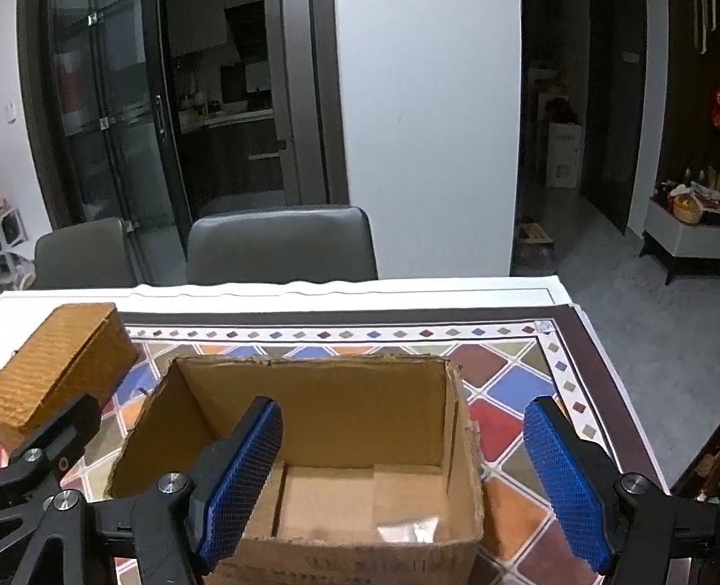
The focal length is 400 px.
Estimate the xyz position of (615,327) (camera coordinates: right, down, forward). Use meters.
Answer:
(1.150, 0.161, 1.562)

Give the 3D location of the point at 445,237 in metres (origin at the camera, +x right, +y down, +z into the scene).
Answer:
(0.307, -0.200, 1.436)

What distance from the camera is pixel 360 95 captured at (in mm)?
1196

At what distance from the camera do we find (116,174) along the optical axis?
1548 millimetres

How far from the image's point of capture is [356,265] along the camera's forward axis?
70.6 cm

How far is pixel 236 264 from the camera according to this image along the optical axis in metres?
0.738

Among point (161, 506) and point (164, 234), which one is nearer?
point (161, 506)

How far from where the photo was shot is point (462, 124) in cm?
121.0

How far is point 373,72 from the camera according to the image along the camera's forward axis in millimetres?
1151

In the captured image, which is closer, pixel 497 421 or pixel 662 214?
pixel 497 421

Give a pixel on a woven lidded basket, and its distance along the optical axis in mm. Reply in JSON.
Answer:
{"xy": [58, 363], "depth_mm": 412}

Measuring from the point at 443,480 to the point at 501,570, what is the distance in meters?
0.104

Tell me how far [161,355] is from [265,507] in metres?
0.331

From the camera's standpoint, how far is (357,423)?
330 mm

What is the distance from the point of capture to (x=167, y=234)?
5.606ft

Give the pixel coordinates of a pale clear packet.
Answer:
[409,530]

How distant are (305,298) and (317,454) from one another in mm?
336

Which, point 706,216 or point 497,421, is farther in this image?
point 706,216

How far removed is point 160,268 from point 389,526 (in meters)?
1.841

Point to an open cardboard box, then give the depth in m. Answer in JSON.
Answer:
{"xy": [333, 560], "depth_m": 0.181}
